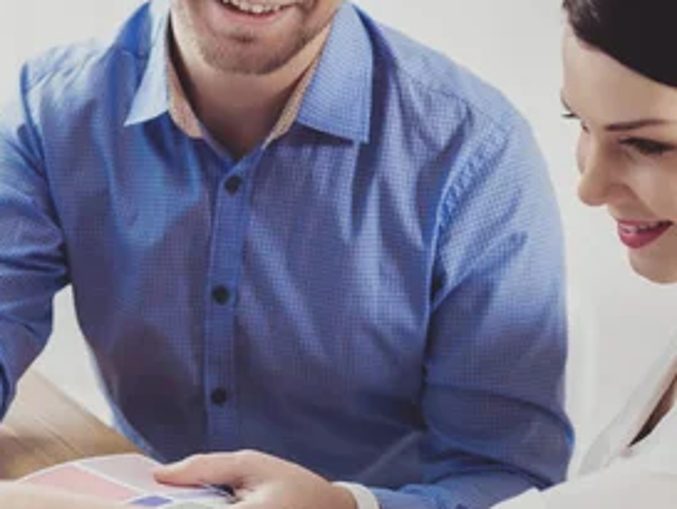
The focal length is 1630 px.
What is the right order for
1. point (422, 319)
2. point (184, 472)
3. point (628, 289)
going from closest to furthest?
point (184, 472) < point (422, 319) < point (628, 289)

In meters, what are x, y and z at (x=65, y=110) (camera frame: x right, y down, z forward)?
(-0.28, -0.15, 1.67)

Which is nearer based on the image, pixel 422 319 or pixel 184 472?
pixel 184 472

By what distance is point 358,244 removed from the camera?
1.59 meters

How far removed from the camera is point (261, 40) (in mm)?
1569

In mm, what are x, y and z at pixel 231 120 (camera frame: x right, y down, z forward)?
(-109, -137, 1660)

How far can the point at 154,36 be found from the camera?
169 centimetres

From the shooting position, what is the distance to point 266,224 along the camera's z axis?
5.28 feet

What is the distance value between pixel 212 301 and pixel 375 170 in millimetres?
209

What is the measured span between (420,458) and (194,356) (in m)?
0.25

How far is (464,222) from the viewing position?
62.3 inches

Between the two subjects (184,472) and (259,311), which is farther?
(259,311)

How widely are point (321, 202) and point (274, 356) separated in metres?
0.16

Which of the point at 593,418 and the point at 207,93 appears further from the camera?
the point at 593,418

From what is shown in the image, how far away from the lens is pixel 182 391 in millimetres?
1674

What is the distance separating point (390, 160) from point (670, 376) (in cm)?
39

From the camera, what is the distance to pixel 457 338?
1586mm

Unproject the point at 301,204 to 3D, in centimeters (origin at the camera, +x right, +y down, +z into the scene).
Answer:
(-4, -5, 161)

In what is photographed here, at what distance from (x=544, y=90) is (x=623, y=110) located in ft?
2.92

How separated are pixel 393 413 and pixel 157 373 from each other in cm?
24

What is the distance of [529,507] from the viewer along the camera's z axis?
97 cm

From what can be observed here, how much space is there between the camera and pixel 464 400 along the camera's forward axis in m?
1.58

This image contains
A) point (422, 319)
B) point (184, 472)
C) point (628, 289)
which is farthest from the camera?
point (628, 289)
